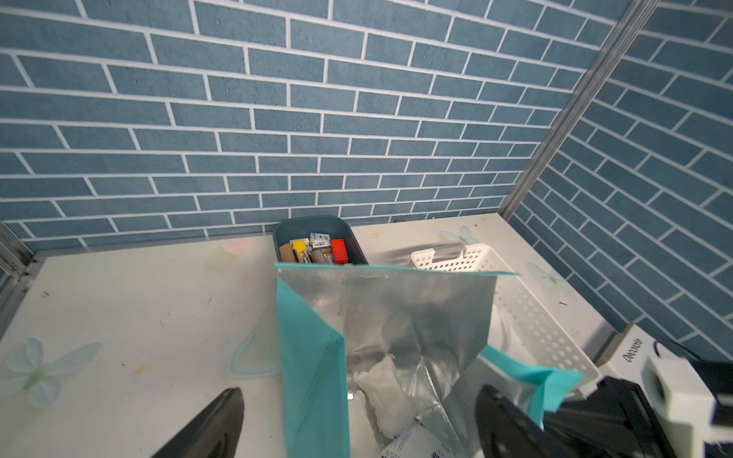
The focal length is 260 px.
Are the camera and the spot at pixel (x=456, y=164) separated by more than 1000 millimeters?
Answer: no
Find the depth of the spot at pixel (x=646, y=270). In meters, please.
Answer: Roughly 0.581 meters from the viewpoint.
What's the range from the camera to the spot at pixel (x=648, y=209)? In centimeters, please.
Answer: The spot at pixel (x=648, y=209) sits about 57.1 centimeters away.
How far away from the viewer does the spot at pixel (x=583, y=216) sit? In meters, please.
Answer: It's 0.682 meters away.
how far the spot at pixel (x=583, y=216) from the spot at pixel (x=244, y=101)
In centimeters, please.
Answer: Approximately 84.3 centimeters.
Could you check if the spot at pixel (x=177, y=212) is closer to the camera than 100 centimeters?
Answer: yes
